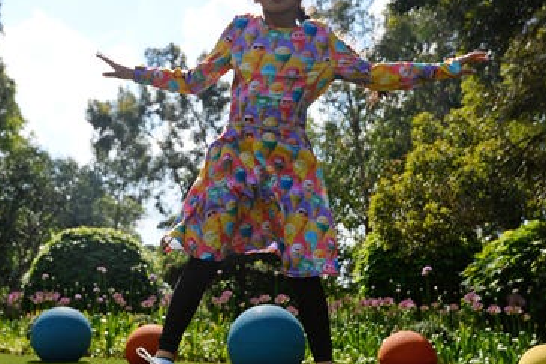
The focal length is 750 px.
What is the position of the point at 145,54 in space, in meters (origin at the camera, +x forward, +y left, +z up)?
(37.00, 6.24, 6.21)

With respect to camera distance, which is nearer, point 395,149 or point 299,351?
point 299,351

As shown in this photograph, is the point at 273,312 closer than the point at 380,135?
Yes

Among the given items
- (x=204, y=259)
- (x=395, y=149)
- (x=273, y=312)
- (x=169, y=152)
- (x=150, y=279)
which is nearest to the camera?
(x=204, y=259)

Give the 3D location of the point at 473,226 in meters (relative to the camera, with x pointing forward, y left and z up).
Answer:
(10.37, -2.79, -0.63)

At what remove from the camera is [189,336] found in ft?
38.7

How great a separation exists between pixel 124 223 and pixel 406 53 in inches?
1091

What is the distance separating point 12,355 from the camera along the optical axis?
1176 centimetres

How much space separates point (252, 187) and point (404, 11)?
7671 millimetres

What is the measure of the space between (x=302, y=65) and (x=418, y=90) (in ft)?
79.3

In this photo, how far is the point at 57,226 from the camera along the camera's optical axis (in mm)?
42891

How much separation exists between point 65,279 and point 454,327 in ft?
26.8

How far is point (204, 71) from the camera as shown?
12.3 feet

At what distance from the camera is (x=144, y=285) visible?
52.1ft

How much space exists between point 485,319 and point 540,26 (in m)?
4.61

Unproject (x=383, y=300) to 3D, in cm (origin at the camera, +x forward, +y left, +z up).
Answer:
(1214, -182, -194)

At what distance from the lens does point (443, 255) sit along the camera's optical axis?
45.8 ft

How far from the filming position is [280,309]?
28.2 ft

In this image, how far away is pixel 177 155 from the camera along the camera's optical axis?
120 ft

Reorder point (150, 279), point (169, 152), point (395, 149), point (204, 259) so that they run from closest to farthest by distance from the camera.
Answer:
point (204, 259), point (150, 279), point (395, 149), point (169, 152)

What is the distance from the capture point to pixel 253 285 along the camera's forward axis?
18.8 meters

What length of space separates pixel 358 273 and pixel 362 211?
12.3 meters
